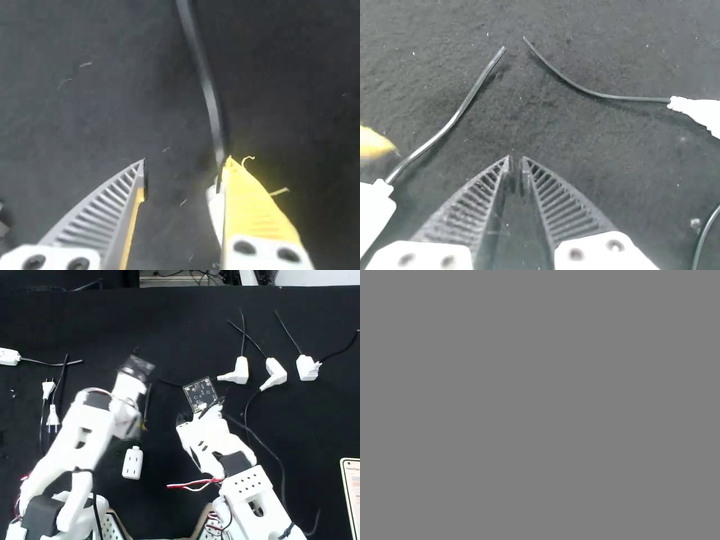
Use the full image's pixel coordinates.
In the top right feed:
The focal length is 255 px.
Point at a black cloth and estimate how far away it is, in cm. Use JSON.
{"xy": [596, 129], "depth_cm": 19.2}
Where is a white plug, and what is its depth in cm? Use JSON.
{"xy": [697, 110], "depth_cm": 18.3}
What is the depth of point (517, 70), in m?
0.207
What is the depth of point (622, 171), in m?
0.181
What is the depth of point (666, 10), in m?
0.228
